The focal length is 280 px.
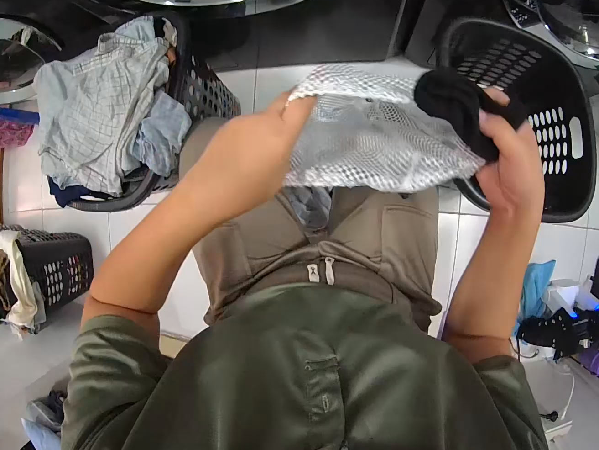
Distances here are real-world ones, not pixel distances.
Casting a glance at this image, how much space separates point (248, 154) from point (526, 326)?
945 millimetres

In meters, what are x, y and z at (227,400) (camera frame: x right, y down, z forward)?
(-0.055, 0.130, 0.175)

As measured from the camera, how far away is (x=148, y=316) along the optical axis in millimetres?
252

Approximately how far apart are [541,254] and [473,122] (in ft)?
2.564

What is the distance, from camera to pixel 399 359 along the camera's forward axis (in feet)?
0.667

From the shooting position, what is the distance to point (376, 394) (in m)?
0.177

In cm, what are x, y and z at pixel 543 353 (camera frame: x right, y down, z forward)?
(84.5, 42.5, 61.2)

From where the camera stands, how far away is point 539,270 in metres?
0.628

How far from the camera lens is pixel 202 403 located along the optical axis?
0.552 ft

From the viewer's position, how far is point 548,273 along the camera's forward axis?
2.047 ft

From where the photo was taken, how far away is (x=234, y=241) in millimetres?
387

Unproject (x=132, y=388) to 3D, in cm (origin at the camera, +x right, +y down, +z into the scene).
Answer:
(-13.1, 12.3, 16.0)

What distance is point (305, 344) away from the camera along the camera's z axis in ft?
0.791

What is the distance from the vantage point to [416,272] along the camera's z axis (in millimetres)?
388
